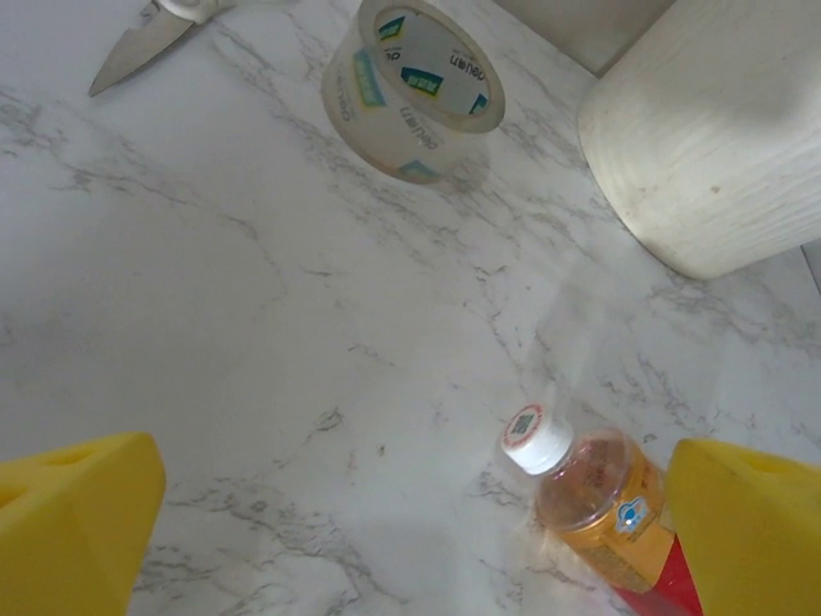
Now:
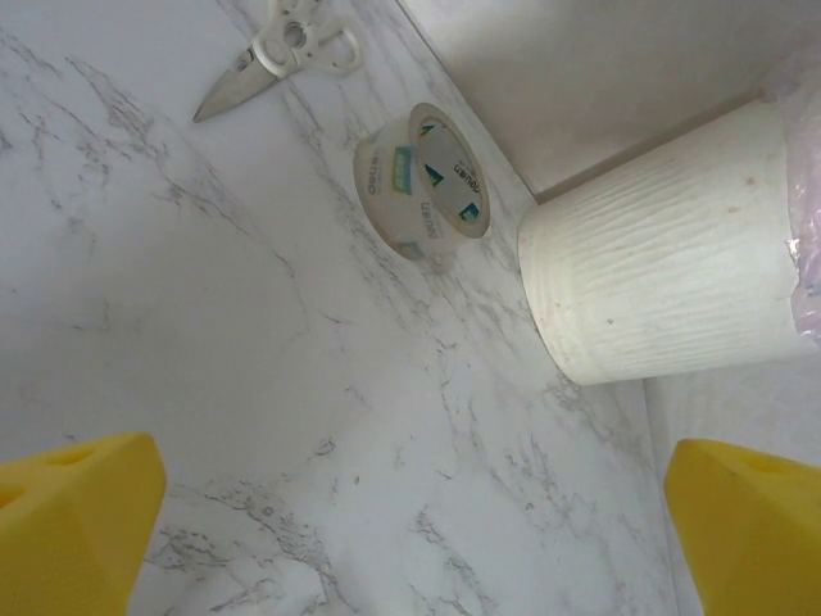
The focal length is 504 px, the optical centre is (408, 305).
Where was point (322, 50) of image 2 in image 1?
out of view
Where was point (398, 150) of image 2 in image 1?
[355, 58]
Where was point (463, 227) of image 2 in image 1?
[463, 123]
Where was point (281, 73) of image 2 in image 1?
[199, 16]
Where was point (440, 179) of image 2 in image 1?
[439, 80]
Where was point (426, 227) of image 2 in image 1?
[417, 138]
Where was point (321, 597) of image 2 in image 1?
[350, 593]
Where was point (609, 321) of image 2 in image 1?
[714, 189]
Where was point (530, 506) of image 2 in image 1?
[650, 437]
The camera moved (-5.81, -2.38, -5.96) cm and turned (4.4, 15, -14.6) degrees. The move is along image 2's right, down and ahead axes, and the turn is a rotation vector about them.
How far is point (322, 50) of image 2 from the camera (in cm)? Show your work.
In image 1: out of view, so can't triangulate
Estimated depth ≈ 34.6 cm
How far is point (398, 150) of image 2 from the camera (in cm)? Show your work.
In image 1: (355, 58)
Lens distortion: small
With the camera's turn undone = (355, 58) rotated by (-4.4, -15, 14.6) degrees = (283, 72)
Shift in x = 283 − 398 = -115 px
Pixels from centre = 283 − 408 = -125 px
Depth = (focal length × move right − pixels from centre × move ahead) / shift = (504 × (-5.81) − (-125) × (-5.96)) / (-115) = (-2928.24 − 745) / (-115) = -3673.24 / (-115) = 31.9 cm
